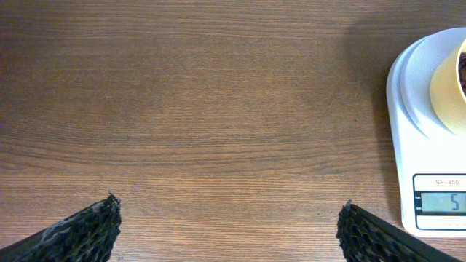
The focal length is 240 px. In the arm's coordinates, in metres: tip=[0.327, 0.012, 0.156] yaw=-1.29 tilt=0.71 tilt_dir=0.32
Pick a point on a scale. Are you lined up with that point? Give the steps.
Scale: pixel (429, 145)
Going straight down, the gripper lands at: (237, 200)
Error right in the picture ≈ 0.200 m
Error up in the picture ≈ 0.056 m
Picture right, in the arm's axes = (cos(yaw), sin(yaw)) = (cos(-1.29), sin(-1.29)) = (0.277, -0.961)
Picture up, in the arm's axes = (-sin(yaw), cos(yaw)) = (0.961, 0.277)
Move = error right × picture right + error up × picture up = 0.200 × (0.277, -0.961) + 0.056 × (0.961, 0.277) = (0.109, -0.177) m
Target = tip + move = (0.327, 0.012) + (0.109, -0.177) = (0.436, -0.165) m
Length of the move = √(0.109² + (-0.177)²) = 0.208 m
Lined up (within 0.02 m)? 0.208 ≥ 0.02, so no
